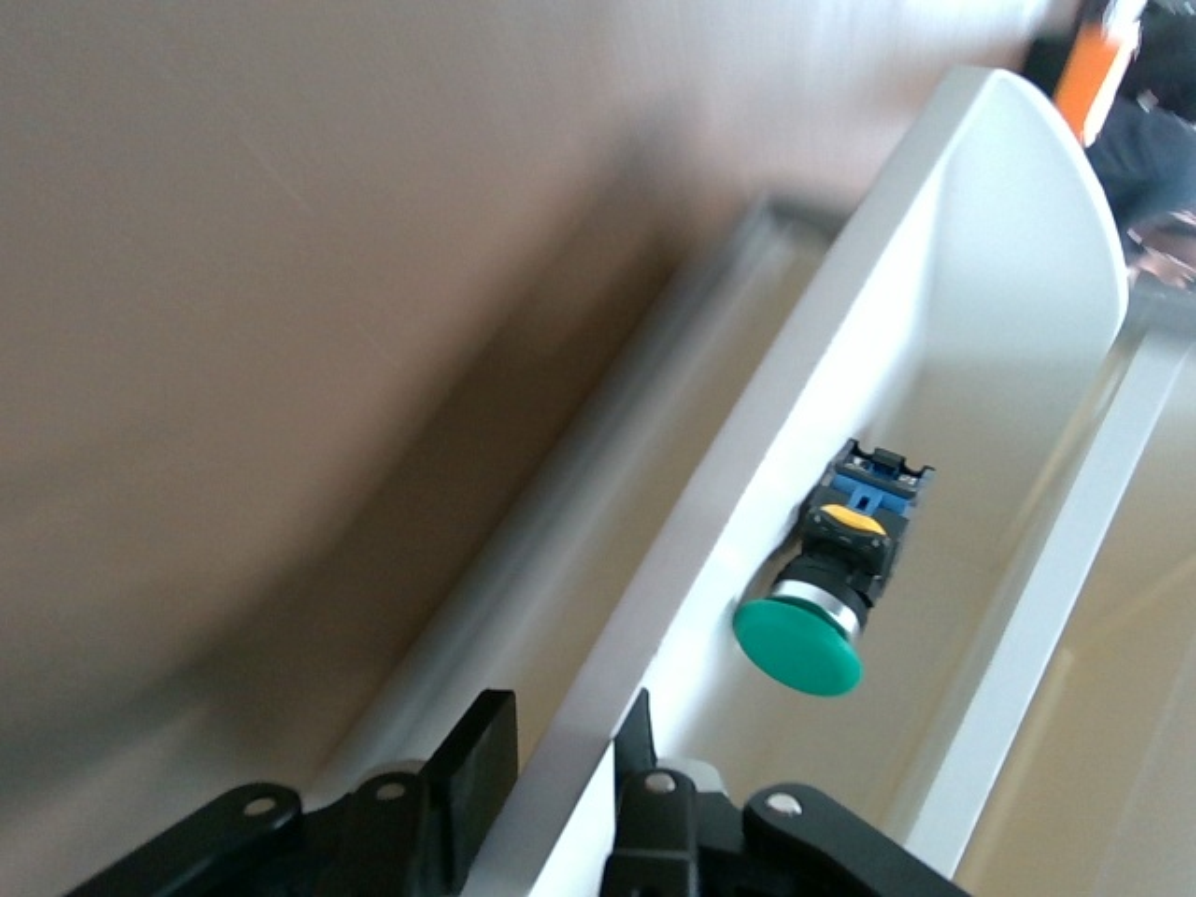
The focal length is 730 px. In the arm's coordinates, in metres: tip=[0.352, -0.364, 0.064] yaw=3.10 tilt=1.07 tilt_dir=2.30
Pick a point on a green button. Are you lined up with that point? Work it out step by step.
Green button: pixel (787, 636)
Where the gripper would land if lowered straight down: (361, 578)
Offset right in the picture ≈ 0.066 m
Offset up in the picture ≈ -0.019 m
Picture right, in the arm's axes = (cos(yaw), sin(yaw)) = (cos(3.10), sin(3.10)) = (-0.999, 0.042)
Picture up, in the arm's axes = (-sin(yaw), cos(yaw)) = (-0.042, -0.999)
Move = offset right · picture right + offset up · picture up = 0.066 · (-0.999, 0.042) + (-0.019) · (-0.042, -0.999) = (-0.065, 0.022) m
New position = tip + move = (0.352, -0.364) + (-0.065, 0.022) = (0.287, -0.342) m
Length of the move = √((-0.065)² + 0.022²) = 0.069 m
Lined up (within 0.02 m)? 0.069 ≥ 0.02, so no
